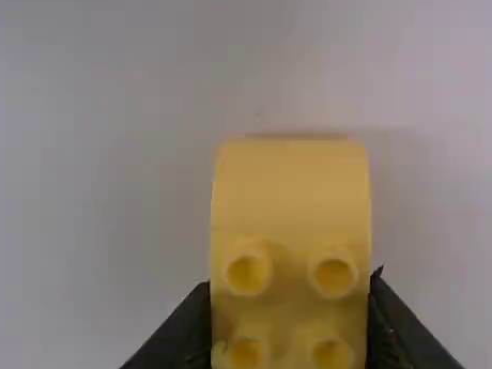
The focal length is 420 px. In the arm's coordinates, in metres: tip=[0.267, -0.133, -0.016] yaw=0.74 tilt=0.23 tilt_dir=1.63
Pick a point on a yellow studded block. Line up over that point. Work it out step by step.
Yellow studded block: pixel (292, 213)
Where the gripper would land: (290, 303)
Offset right in the picture ≈ 0.000 m
Offset up in the picture ≈ 0.023 m
Picture right, in the arm's axes = (cos(yaw), sin(yaw)) = (cos(0.74), sin(0.74)) = (0.738, 0.674)
Picture up, in the arm's axes = (-sin(yaw), cos(yaw)) = (-0.674, 0.738)
Move = offset right · picture right + offset up · picture up = 0.000 · (0.738, 0.674) + 0.023 · (-0.674, 0.738) = (-0.016, 0.017) m
Target = tip + move = (0.267, -0.133) + (-0.016, 0.017) = (0.251, -0.116) m
Length of the move = √((-0.016)² + 0.017²) = 0.023 m
Lined up already (within 0.02 m)? 0.023 ≥ 0.02, so no
